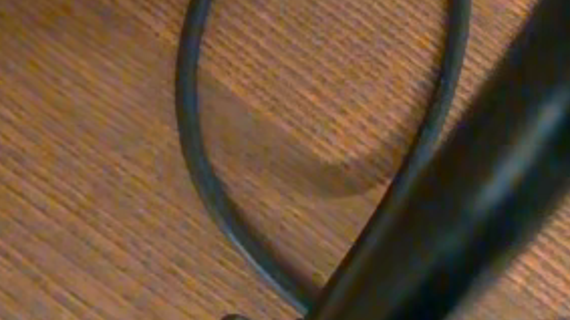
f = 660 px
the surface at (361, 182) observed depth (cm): 17.9
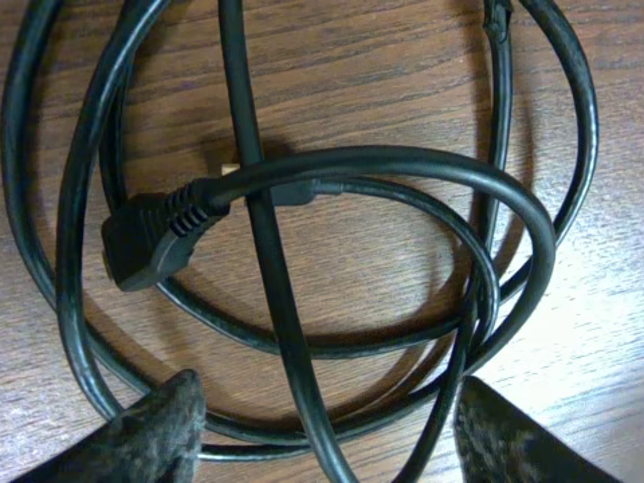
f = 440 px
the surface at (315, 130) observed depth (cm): 13.2
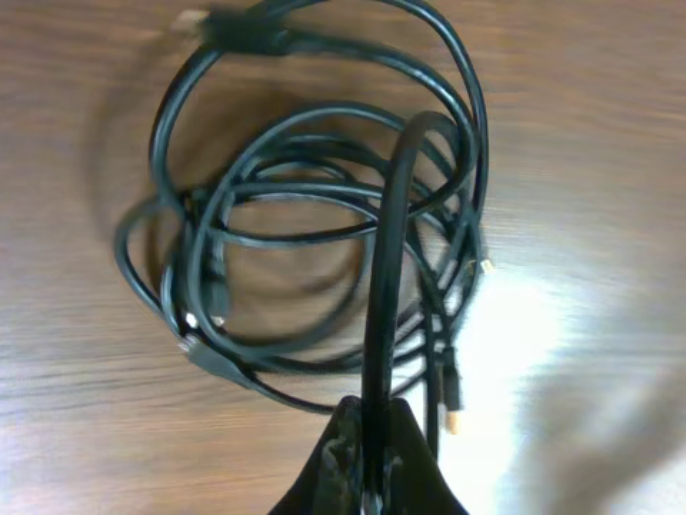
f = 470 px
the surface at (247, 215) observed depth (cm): 23.3
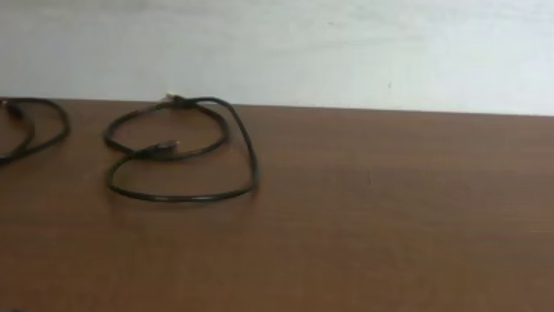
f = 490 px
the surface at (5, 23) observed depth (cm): 59.7
